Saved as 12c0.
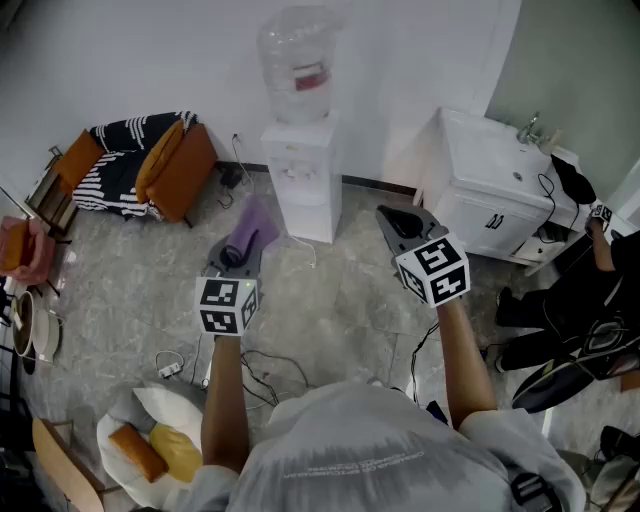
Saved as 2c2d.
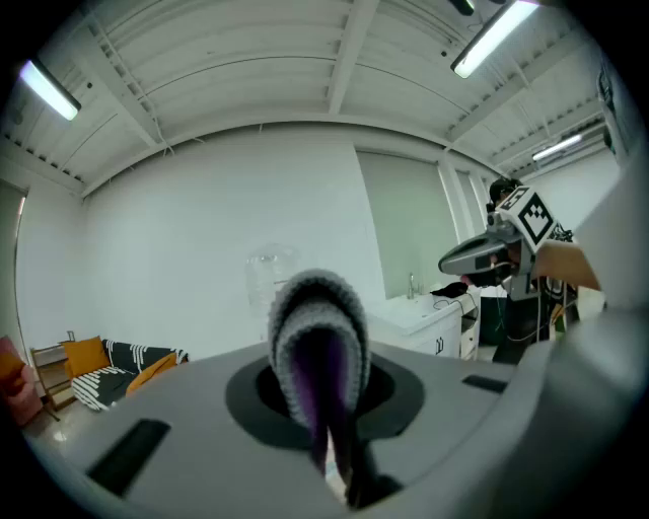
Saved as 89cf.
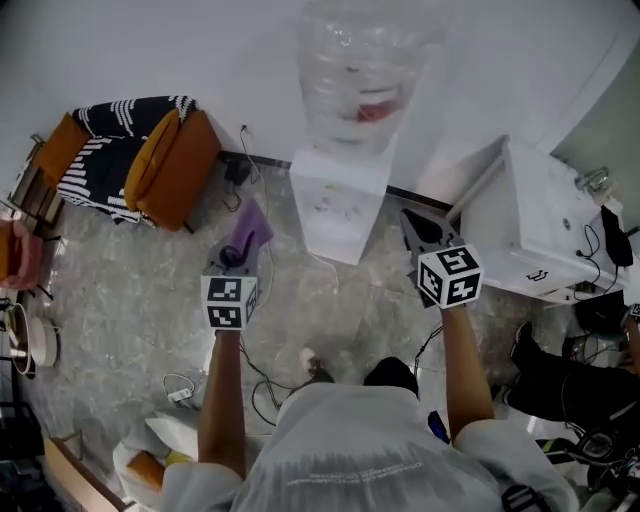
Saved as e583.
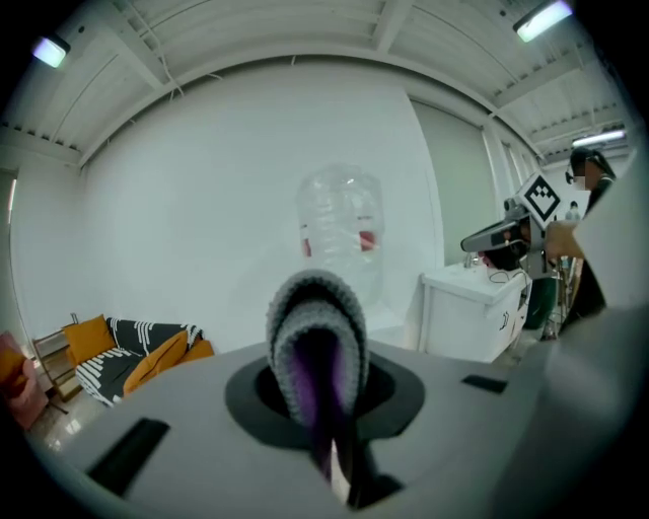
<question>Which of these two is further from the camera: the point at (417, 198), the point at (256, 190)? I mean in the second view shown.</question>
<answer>point at (417, 198)</answer>
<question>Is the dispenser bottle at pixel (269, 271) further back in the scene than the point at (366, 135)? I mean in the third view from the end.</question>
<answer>no</answer>
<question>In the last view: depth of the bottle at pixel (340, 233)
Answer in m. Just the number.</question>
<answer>0.41</answer>
